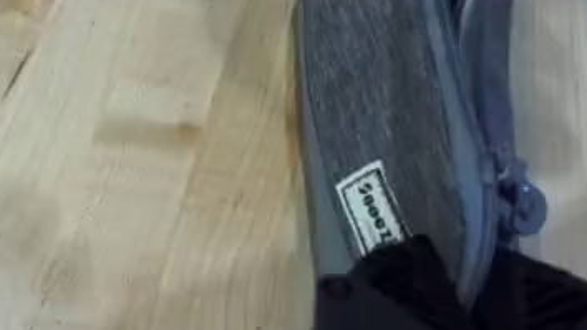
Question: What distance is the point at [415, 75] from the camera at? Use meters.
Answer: 0.197 m.

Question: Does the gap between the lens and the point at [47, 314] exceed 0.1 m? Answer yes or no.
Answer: Yes.

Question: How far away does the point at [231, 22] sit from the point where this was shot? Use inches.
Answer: 12.5 in.

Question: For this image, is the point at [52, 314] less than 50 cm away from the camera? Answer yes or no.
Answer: Yes.

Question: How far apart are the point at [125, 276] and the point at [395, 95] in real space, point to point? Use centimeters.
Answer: 12.6 cm.

